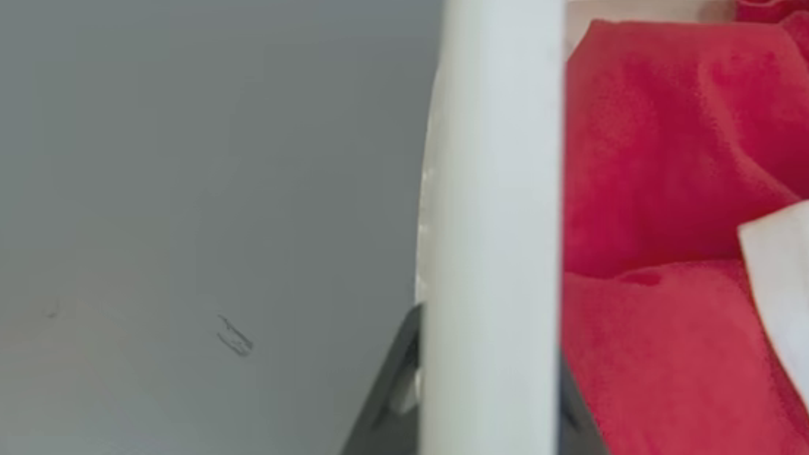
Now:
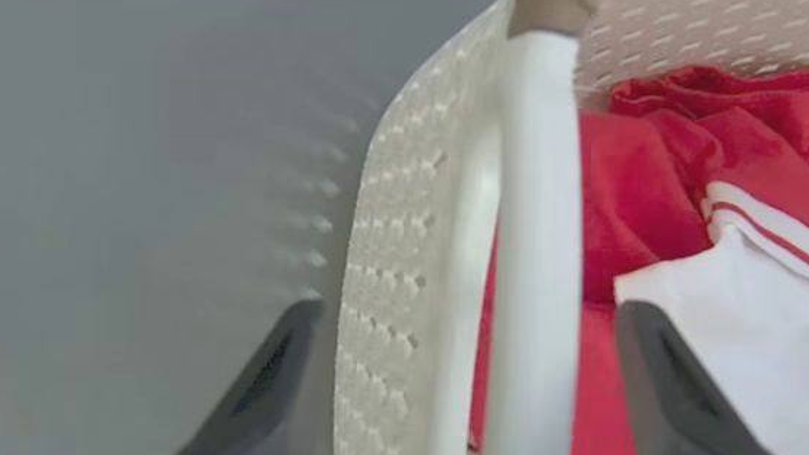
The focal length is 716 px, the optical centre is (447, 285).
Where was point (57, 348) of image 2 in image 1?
[202, 23]
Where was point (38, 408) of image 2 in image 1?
[188, 57]
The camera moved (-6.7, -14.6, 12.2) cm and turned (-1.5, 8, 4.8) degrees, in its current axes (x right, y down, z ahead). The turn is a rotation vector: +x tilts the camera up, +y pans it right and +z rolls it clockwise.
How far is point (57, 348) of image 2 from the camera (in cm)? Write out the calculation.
In image 1: (202, 23)
Lens distortion: small
Corrected for the turn = (202, 23) rotated by (1.5, -8, -4.8) degrees = (57, 12)
Parallax in y = 12 − 348 = -336 px
Pixels from centre = 12 − 285 = -273 px
Depth = (focal length × move down − pixels from centre × move ahead) ÷ parallax = (716 × (-14.6) − (-273) × 12.2) ÷ (-336) = (-10453.6 − (-3330.6)) ÷ (-336) = -7123 ÷ (-336) = 21.2 cm
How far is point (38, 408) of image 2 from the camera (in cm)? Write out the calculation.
In image 1: (188, 57)
Lens distortion: small
Corrected for the turn = (188, 57) rotated by (1.5, -8, -4.8) degrees = (44, 49)
Parallax in y = 49 − 408 = -359 px
Pixels from centre = 49 − 285 = -236 px
Depth = (focal length × move down − pixels from centre × move ahead) ÷ parallax = (716 × (-14.6) − (-236) × 12.2) ÷ (-359) = (-10453.6 − (-2879.2)) ÷ (-359) = -7574.4 ÷ (-359) = 21.1 cm
